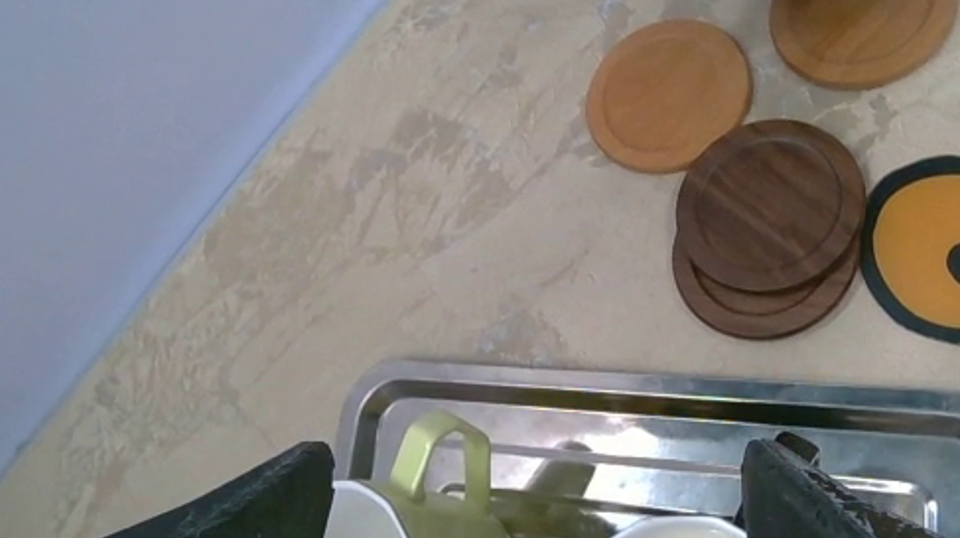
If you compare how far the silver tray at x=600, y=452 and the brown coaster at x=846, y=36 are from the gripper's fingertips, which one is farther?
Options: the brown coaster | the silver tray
the brown coaster
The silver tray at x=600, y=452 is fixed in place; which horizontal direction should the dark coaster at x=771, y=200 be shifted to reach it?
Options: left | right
left
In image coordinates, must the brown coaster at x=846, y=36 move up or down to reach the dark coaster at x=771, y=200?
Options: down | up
down
